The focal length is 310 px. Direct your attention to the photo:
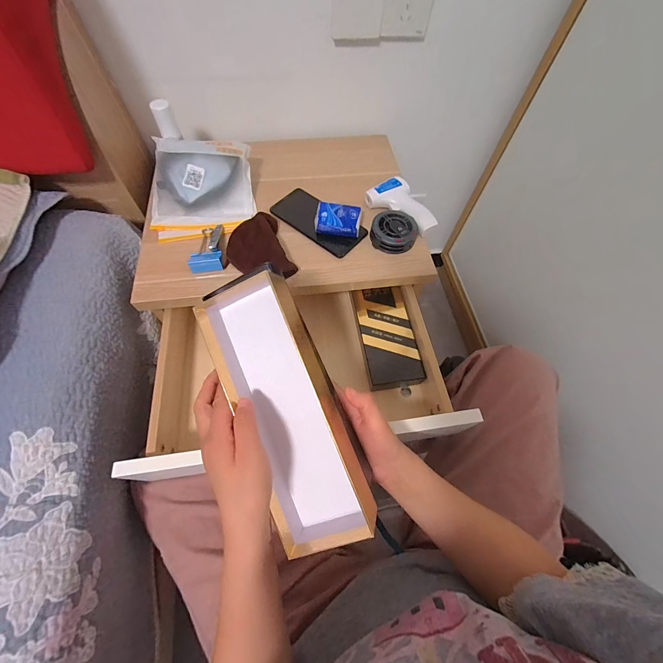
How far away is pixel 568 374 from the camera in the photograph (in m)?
0.718

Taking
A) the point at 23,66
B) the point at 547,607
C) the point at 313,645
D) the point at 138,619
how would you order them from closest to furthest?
the point at 547,607 → the point at 313,645 → the point at 23,66 → the point at 138,619

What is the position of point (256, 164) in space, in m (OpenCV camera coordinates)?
(-0.154, -0.345, 0.633)

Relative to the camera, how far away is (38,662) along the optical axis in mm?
296

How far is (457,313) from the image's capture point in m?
1.094

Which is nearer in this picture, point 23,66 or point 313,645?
point 313,645

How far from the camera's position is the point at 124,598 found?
15.98 inches

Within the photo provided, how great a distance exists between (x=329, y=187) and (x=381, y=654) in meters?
0.660

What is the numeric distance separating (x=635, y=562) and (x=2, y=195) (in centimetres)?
127.0

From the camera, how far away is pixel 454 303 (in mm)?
1104

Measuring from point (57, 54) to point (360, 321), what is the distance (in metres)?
0.571

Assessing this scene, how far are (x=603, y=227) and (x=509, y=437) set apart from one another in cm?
41.0

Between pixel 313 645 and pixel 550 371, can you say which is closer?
pixel 313 645

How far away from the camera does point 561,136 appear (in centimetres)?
57.2

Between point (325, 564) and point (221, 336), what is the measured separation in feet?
1.159

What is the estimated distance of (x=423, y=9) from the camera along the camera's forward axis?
1.690 feet

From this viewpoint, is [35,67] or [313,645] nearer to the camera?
[313,645]

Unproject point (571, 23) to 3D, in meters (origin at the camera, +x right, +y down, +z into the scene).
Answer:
(0.414, -0.530, 0.527)

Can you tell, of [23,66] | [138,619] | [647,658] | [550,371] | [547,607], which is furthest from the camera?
[550,371]

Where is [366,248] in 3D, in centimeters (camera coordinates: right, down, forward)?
(6.2, -14.7, 54.4)

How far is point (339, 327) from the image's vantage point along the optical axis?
1.963ft

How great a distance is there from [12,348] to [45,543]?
0.812ft

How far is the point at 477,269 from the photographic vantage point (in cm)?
92.3
